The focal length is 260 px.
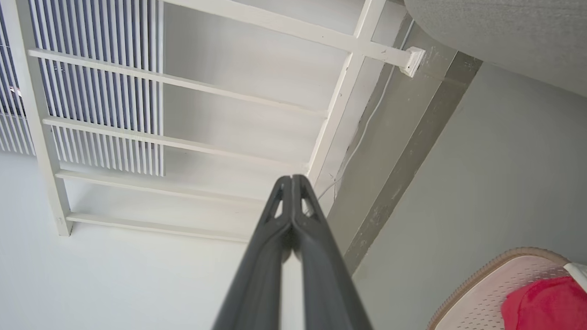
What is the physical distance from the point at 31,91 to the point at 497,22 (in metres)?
0.990

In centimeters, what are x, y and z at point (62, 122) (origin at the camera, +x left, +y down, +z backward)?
(69.7, -12.7, -74.3)

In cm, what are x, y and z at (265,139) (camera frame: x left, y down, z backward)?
(11.8, -10.6, -108.1)

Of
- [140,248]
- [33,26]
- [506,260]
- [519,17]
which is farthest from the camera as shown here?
[140,248]

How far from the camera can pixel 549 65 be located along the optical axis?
0.206 m

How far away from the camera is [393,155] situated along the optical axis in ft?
2.425

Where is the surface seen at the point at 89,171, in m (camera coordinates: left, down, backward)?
(0.736, 0.023, -0.902)

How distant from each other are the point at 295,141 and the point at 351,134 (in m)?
0.228

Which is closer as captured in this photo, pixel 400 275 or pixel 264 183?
pixel 400 275

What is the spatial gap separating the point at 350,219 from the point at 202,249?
0.591 meters

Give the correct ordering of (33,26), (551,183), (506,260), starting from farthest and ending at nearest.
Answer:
(33,26) → (551,183) → (506,260)

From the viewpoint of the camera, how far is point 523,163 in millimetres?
469

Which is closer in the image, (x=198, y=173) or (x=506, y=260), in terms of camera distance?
(x=506, y=260)

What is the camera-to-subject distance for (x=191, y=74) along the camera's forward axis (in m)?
0.917

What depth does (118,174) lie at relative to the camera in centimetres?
92.8

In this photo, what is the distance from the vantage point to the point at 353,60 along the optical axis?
692mm

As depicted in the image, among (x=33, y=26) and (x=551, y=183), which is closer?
(x=551, y=183)

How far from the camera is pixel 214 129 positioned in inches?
40.99

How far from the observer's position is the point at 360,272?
936mm

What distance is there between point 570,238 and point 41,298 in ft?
4.672

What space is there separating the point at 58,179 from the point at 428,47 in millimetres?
1197

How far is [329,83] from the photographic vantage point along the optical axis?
3.202 ft

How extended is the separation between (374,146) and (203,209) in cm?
70.0
